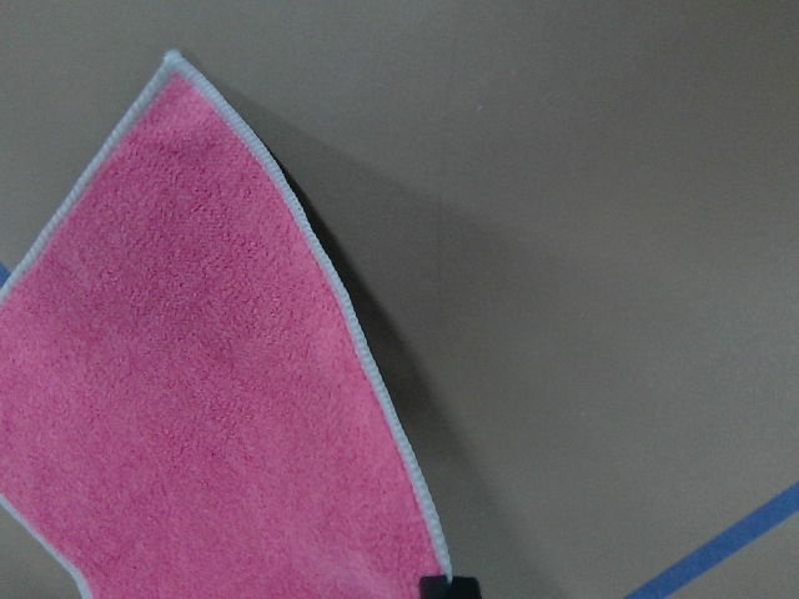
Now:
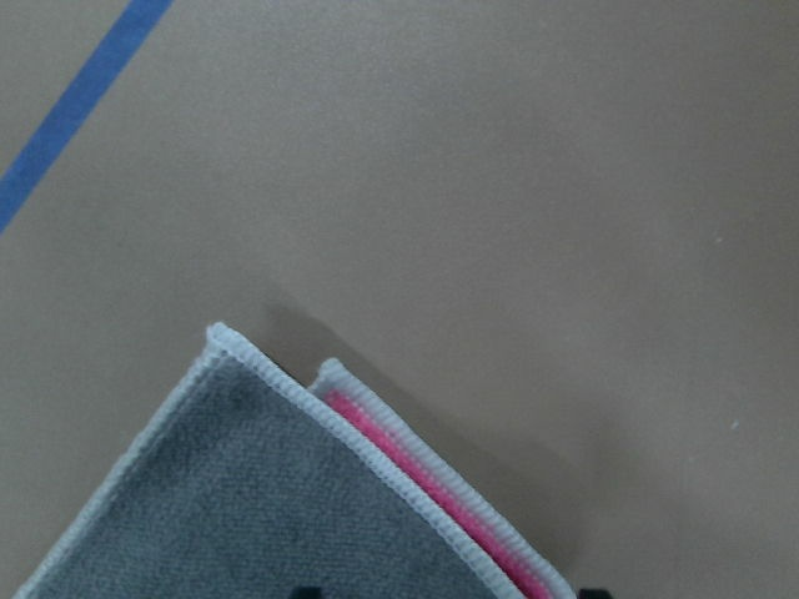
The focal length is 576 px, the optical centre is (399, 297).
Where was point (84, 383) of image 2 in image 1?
[48, 81]
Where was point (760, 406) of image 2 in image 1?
[500, 91]
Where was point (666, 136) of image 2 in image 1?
out of view
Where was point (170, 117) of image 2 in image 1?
out of view
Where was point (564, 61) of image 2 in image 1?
out of view
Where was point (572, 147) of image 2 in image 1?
out of view
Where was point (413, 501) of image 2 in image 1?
[261, 160]
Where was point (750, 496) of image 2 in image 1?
[491, 160]
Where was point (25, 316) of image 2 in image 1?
[8, 32]
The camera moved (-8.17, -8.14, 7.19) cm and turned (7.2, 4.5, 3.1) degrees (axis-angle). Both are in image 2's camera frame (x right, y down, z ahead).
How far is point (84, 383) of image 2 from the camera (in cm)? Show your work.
Match in image 1: (48, 81)
Lens distortion: small
Corrected for the turn = (48, 81) rotated by (-7.2, -4.5, -3.1) degrees = (-12, 172)
Shift in y = 172 - 383 = -211 px
Pixels from centre = 172 - 297 = -125 px
Depth = (focal length × move down - pixels from centre × move ahead) / shift = (576 × (-8.14) - (-125) × 7.19) / (-211) = (-4688.64 - (-898.75)) / (-211) = -3789.89 / (-211) = 18.0 cm
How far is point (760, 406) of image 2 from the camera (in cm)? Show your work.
Match in image 1: (500, 91)
Lens distortion: small
Corrected for the turn = (500, 91) rotated by (-7.2, -4.5, -3.1) degrees = (442, 167)
Shift in x = 442 - 760 = -318 px
Pixels from centre = 442 - 399 = 43 px
Depth = (focal length × move right - pixels from centre × move ahead) / shift = (576 × (-8.17) - 43 × 7.19) / (-318) = (-4705.92 - 309.17) / (-318) = -5015.09 / (-318) = 15.8 cm
